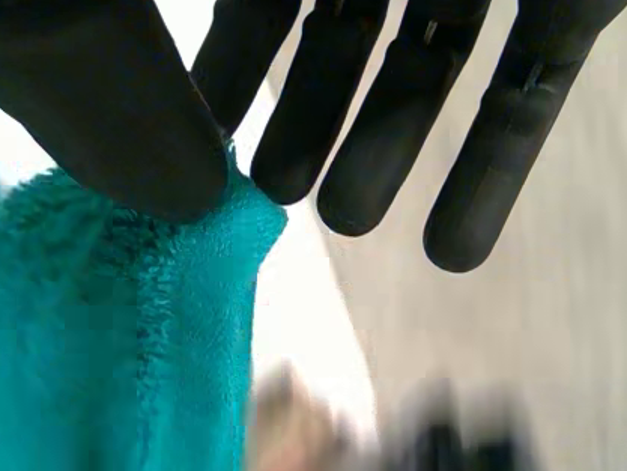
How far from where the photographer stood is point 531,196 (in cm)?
58.1

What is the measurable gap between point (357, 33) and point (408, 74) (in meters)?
0.015

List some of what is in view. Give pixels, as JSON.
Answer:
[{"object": "towel", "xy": [26, 407]}]

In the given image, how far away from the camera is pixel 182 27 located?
0.486m

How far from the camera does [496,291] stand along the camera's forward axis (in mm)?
600

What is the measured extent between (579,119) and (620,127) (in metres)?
0.034

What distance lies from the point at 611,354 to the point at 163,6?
50.8 centimetres

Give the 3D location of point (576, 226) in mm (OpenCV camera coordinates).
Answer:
(246, -8, 571)

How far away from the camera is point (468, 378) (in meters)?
0.619

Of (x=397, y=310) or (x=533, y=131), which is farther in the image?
(x=397, y=310)

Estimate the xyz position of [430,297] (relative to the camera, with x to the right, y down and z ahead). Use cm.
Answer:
(12.1, 6.4, 62.2)

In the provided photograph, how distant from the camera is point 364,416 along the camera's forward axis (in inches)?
23.84

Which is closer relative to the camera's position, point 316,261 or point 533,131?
point 533,131

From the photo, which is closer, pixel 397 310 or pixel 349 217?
pixel 349 217

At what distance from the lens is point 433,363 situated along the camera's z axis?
24.73 inches

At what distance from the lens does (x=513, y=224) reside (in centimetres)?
58.9

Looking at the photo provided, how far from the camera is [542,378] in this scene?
1.955 ft

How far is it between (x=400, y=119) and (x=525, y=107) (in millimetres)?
25
